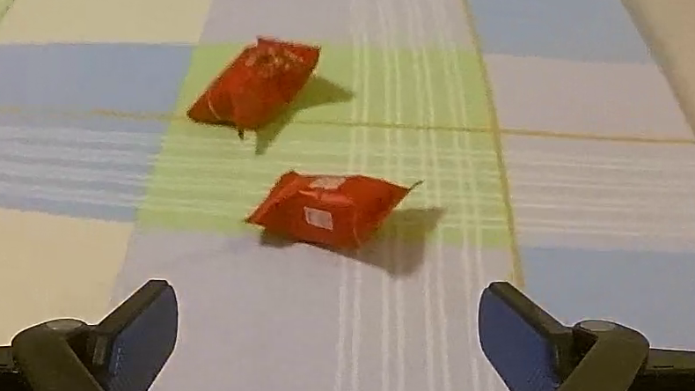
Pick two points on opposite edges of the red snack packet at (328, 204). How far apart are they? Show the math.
True size ≈ 3.0 cm
Opposite edges: (319, 244), (336, 176)
Size in the image = √((336 - 319)² + (244 - 176)²) = 70 px
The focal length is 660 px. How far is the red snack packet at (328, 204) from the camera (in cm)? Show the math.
Depth = focal length × true size / size in the image = 660 × 3.0 / 70 = 28.3 cm
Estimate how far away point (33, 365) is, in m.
0.08
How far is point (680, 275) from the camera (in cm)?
26.8
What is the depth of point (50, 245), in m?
0.29
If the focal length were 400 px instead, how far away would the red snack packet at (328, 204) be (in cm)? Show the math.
Depth = focal length × true size / size in the image = 400 × 3.0 / 70 = 17.1 cm
